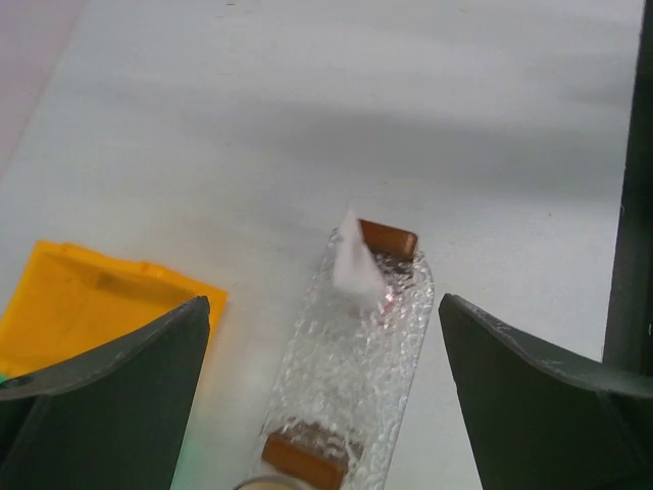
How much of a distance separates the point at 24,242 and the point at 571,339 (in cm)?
59.4

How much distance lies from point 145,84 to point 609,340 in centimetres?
57.4

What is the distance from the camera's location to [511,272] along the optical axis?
0.354 m

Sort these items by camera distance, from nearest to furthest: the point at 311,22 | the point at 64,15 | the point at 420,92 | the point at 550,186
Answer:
the point at 550,186 < the point at 420,92 < the point at 311,22 < the point at 64,15

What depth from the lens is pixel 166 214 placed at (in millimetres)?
445

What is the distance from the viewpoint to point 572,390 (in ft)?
0.220

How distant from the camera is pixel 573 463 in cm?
6.9

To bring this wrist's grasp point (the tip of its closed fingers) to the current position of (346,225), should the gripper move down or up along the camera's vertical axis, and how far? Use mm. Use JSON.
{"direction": "up", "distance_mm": 30}

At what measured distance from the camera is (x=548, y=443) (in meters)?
0.075

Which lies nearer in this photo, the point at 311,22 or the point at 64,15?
the point at 311,22

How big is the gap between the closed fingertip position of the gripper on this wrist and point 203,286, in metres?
0.238

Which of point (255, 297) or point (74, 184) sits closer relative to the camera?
point (255, 297)

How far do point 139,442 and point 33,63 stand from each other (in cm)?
62.4

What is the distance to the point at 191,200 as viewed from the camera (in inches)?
17.46

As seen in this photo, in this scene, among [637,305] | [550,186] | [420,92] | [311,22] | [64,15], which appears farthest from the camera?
[64,15]

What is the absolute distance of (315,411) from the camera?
1.160ft

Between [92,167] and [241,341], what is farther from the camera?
[92,167]

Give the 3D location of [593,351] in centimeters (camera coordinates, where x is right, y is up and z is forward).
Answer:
(21.7, -8.5, 32.5)

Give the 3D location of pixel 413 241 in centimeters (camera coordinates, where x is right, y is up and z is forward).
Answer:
(6.3, 0.5, 29.9)

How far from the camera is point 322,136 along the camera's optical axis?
1.413 feet

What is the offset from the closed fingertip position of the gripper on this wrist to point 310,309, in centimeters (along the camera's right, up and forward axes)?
(-1.7, -4.1, 23.2)

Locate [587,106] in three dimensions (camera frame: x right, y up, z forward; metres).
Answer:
(0.247, 0.136, 0.379)

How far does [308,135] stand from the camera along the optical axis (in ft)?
1.426

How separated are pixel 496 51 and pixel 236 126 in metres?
0.293

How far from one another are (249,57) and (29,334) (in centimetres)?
37.9

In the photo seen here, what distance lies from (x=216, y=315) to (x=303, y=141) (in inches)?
8.06

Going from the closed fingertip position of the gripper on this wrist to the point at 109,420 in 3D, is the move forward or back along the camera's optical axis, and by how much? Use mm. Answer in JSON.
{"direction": "back", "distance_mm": 70}
